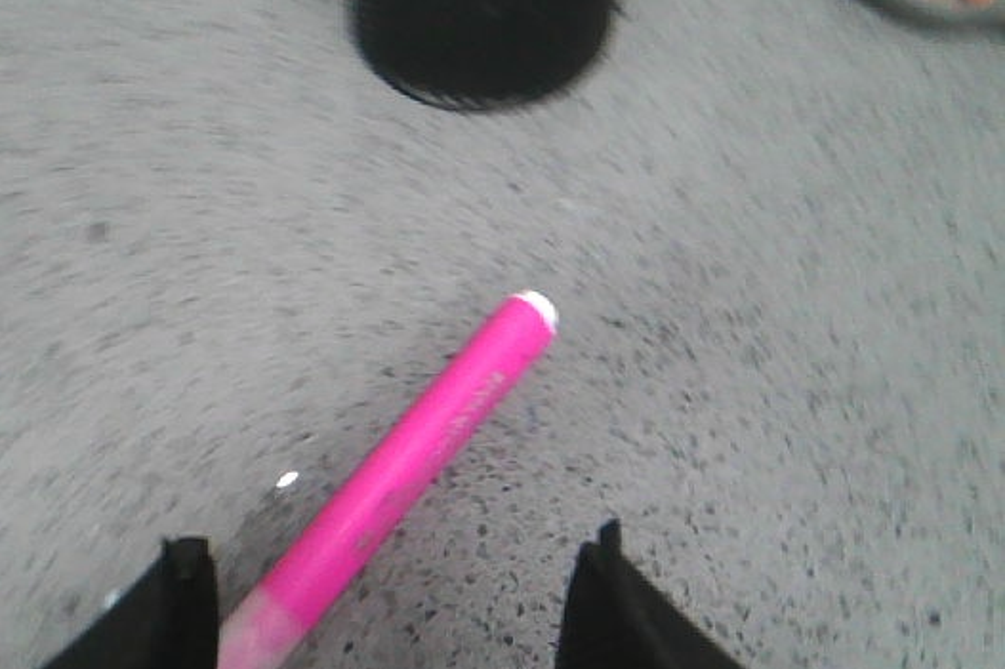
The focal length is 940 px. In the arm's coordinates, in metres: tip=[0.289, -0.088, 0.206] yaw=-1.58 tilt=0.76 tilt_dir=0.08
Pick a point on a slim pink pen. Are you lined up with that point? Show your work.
Slim pink pen: pixel (277, 614)
Going straight down, the gripper lands at: (412, 666)
Offset right in the image ≈ -0.029 m
Offset up in the image ≈ 0.009 m
Image right, in the arm's axes = (cos(yaw), sin(yaw)) = (cos(-1.58), sin(-1.58)) = (-0.009, -1.000)
Image up, in the arm's axes = (-sin(yaw), cos(yaw)) = (1.000, -0.009)
Move = offset right × image right + offset up × image up = -0.029 × (-0.009, -1.000) + 0.009 × (1.000, -0.009) = (0.009, 0.029) m
Goal = tip + move = (0.289, -0.088) + (0.009, 0.029) = (0.298, -0.059) m
Length of the move = √(0.009² + 0.029²) = 0.030 m
Lined up (within 0.02 m)? 0.030 ≥ 0.02, so no
